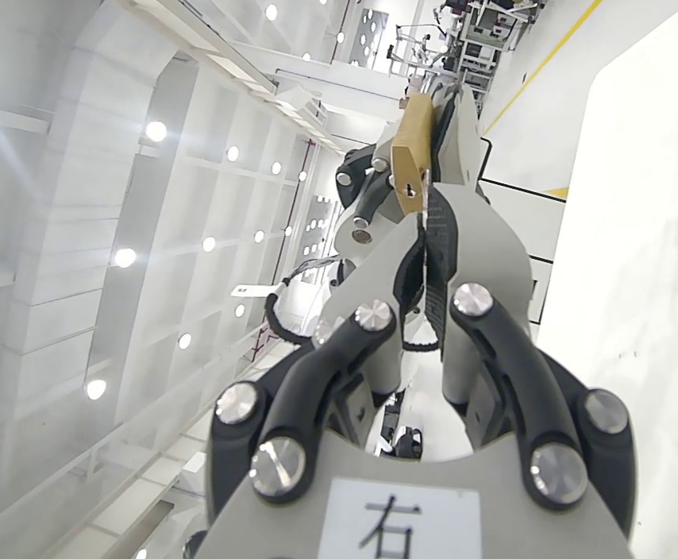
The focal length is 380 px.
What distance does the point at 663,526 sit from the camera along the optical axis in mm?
256

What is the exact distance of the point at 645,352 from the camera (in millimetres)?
297

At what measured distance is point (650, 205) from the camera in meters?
0.307

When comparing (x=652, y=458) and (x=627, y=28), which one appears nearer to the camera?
(x=652, y=458)

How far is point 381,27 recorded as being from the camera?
5506 mm

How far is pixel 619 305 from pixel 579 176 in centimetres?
21.3

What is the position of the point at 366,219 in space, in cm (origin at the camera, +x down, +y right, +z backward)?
(-3.4, 1.8, -20.9)

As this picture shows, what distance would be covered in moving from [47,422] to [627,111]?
16.266ft

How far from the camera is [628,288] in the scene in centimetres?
33.1

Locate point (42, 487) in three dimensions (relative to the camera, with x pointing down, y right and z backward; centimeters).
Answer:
(193.2, -273.8, -416.3)

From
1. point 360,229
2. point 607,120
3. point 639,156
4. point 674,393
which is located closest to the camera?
point 360,229

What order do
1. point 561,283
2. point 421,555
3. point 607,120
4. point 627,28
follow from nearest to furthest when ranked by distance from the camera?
point 421,555, point 607,120, point 561,283, point 627,28

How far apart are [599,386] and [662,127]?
0.870 feet

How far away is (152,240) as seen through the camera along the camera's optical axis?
175.73 inches

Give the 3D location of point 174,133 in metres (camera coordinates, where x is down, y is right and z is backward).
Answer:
(-1.581, -1.755, -4.210)

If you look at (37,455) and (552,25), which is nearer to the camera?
(552,25)

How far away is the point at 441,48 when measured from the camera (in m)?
5.316

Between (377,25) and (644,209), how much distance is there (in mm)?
6597

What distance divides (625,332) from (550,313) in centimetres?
18.2

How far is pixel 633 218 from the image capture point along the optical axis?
33.2 centimetres

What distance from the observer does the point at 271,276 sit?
22.501ft

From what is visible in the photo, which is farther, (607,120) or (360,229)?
(607,120)
